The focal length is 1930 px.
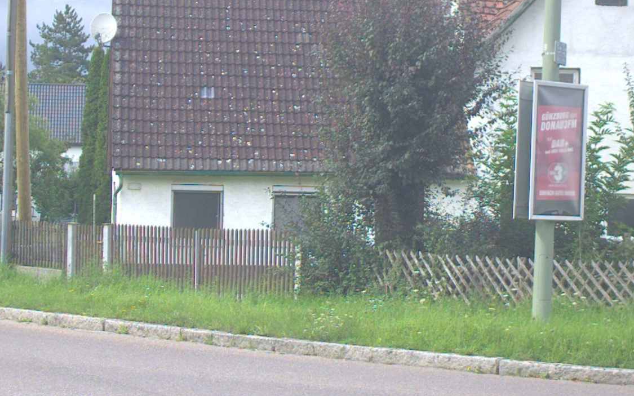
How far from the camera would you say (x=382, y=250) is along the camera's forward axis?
1023 inches

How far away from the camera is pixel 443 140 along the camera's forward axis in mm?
25269

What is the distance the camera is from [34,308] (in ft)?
68.2

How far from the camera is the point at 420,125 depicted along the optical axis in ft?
83.5

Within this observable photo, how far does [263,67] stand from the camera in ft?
134

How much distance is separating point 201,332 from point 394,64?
7643 millimetres

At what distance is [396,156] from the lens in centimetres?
2531

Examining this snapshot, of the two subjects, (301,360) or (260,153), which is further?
(260,153)

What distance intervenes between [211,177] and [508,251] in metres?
14.7

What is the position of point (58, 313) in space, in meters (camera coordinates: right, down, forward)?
(-2.71, 1.20, 20.19)

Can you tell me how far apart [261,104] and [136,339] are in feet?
72.8

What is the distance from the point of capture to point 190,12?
41741mm

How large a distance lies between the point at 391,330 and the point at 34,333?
388cm

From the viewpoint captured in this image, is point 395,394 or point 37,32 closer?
point 395,394

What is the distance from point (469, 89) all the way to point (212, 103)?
51.7ft

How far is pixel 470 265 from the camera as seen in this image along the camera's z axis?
80.7 ft

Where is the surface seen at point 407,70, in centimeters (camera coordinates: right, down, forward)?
(115, -162, 2476)

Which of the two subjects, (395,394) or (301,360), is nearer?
(395,394)

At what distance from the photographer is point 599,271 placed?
75.0 feet

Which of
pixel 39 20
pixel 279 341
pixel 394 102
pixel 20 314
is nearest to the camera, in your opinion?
pixel 279 341

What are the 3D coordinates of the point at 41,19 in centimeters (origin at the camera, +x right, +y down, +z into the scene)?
(-505, -325, 3524)

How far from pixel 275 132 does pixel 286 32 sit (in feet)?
9.77

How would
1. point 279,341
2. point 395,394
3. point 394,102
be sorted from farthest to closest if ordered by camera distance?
point 394,102, point 279,341, point 395,394
